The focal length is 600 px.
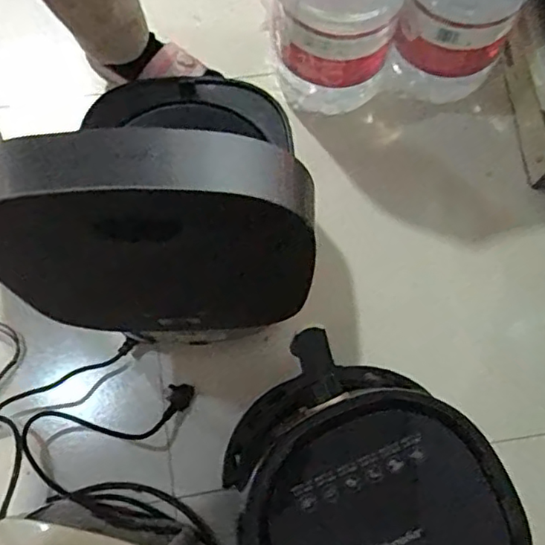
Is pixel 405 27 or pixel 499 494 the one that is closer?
pixel 499 494

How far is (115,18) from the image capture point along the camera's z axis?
80.8cm

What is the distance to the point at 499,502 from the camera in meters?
0.455

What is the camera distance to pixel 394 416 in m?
0.481

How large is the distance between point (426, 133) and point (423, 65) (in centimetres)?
10.6

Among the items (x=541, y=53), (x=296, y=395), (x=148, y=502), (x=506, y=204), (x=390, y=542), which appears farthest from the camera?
(x=506, y=204)

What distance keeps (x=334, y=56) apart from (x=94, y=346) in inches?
19.92

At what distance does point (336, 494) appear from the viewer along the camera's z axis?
18.04 inches

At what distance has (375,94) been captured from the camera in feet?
3.000

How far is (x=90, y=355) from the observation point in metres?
0.839

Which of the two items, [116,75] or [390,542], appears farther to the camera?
[116,75]

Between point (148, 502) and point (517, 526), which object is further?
point (148, 502)

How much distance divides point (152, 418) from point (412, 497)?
1.339ft

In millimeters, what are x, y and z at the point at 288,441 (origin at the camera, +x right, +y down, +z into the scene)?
(14, 142, 490)

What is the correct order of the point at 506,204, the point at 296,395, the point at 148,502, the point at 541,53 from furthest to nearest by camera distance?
the point at 506,204 → the point at 541,53 → the point at 148,502 → the point at 296,395

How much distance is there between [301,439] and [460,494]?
133 mm

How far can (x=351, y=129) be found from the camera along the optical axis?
0.919 m

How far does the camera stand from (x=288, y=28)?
79.5 cm

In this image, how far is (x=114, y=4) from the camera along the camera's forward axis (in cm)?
79.8

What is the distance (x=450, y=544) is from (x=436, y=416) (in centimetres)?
9.7

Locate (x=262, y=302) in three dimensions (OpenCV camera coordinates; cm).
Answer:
(-0.9, 2.9, 55.3)

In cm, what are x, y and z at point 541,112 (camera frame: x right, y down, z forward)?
(36.7, -21.6, 81.7)

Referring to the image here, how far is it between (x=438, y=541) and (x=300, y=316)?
1.241ft
